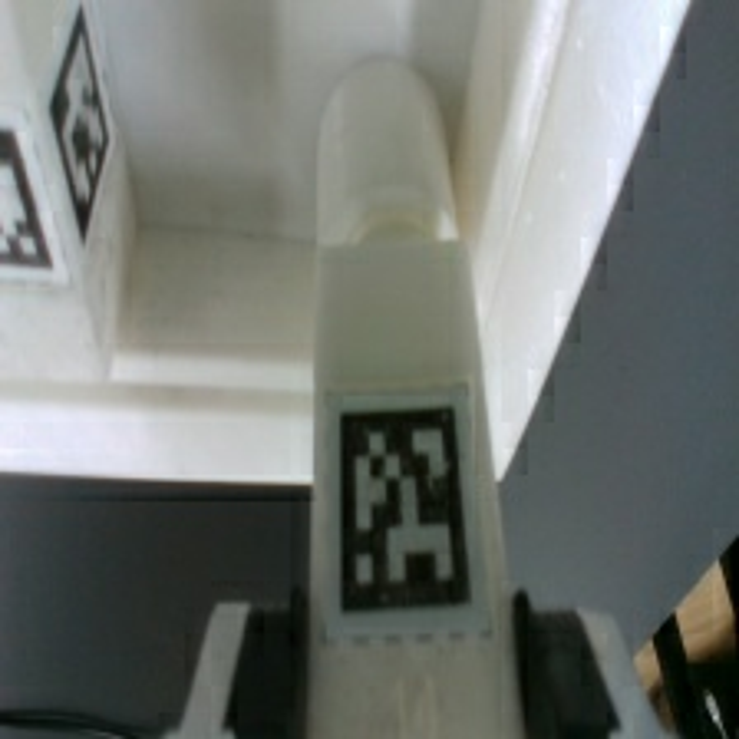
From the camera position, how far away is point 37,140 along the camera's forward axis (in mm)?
93

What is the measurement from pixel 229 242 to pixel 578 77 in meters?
0.094

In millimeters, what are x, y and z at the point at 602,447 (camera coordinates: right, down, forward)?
(93, 19, 214)

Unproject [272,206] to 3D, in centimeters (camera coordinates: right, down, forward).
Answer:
(-2.8, -2.4, 14.4)

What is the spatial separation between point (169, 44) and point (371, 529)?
8.6cm

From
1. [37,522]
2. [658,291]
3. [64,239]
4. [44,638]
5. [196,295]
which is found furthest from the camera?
[44,638]

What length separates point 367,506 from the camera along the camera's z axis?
74mm

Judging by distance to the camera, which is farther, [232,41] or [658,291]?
[658,291]

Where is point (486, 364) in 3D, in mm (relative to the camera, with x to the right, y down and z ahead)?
(30, 0, 138)

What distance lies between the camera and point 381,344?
81 millimetres

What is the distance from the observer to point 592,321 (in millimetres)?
177

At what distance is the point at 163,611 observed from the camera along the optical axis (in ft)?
0.852

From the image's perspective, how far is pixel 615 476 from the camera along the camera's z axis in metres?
0.226

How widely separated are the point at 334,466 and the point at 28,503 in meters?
0.186

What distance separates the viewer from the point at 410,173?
0.112 meters

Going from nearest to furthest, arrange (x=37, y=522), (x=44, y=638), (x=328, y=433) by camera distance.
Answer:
1. (x=328, y=433)
2. (x=37, y=522)
3. (x=44, y=638)

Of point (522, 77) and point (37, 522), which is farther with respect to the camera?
point (37, 522)

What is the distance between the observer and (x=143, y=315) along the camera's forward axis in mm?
134

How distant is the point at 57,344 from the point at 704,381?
8.32 inches

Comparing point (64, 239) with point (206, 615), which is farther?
point (206, 615)

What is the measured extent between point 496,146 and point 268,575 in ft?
0.593

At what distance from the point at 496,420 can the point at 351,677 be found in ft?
0.307

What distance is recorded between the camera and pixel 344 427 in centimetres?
7.7
